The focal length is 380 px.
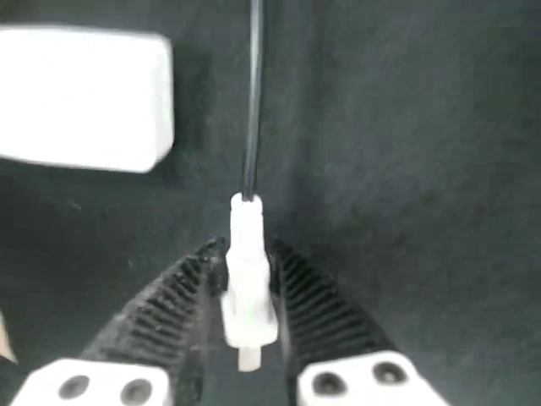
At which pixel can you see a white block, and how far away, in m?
[84,96], 0.094 m

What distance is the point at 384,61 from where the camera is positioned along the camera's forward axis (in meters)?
0.105

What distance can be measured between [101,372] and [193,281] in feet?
0.111

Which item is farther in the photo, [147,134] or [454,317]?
[454,317]

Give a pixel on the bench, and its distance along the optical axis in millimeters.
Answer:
(423, 128), 112 millimeters

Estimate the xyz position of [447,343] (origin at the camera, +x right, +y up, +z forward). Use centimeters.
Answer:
(6.9, -5.5, 14.6)

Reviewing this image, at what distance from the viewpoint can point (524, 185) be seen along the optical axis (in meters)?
0.118

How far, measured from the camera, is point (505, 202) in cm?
12.1

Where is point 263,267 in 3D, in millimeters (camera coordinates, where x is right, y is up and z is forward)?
(-1, -21, 114)

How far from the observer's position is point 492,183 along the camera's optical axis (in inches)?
4.66

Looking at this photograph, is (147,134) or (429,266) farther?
(429,266)

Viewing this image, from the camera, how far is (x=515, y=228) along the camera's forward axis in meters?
0.124

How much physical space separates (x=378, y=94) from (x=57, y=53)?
0.083 metres

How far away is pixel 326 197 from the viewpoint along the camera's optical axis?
0.123 metres

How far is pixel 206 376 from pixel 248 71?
12.2 centimetres

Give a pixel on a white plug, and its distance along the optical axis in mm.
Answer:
[248,297], 115 mm

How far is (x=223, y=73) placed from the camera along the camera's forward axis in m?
0.108

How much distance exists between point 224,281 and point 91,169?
5.5 centimetres

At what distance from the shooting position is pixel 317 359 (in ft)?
0.265

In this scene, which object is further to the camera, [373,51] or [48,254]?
[48,254]
